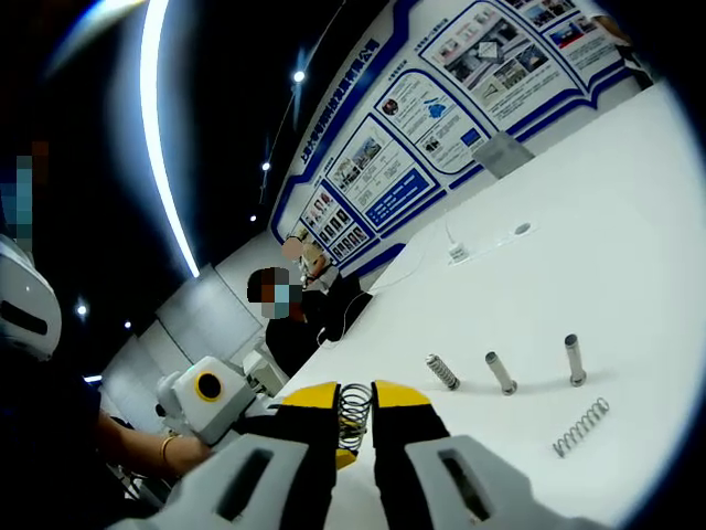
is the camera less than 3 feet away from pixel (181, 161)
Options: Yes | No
No
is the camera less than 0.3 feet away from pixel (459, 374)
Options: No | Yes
No
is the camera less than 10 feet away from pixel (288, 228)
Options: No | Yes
No
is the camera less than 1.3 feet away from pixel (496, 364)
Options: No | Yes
Yes
